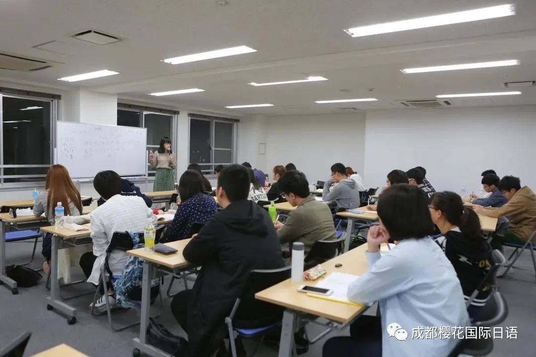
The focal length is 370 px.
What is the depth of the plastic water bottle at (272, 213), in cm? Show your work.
Endpoints: (270, 201), (274, 222)
Actual size: about 22.0 cm
Apparent size = sqrt((274 - 270)^2 + (222 - 201)^2) = 21 px
Depth = focal length * actual size / apparent size = 370 * 22.0 / 21 = 387.6 cm
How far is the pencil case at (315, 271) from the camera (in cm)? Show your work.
Endpoints: (304, 279), (325, 269)
Actual size: about 12.9 cm
Apparent size = sqrt((325 - 304)^2 + (279 - 269)^2) = 23 px
Depth = focal length * actual size / apparent size = 370 * 12.9 / 23 = 207.5 cm
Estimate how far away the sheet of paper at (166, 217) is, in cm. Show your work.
Endpoints: (156, 217), (174, 215)
Actual size: about 18.8 cm
Apparent size = sqrt((174 - 156)^2 + (217 - 215)^2) = 18 px
Depth = focal length * actual size / apparent size = 370 * 18.8 / 18 = 386.4 cm
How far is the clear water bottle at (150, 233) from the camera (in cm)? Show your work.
Endpoints: (149, 217), (149, 248)
Actual size: about 22.4 cm
Apparent size = 248 - 217 = 31 px
Depth = focal length * actual size / apparent size = 370 * 22.4 / 31 = 267.4 cm
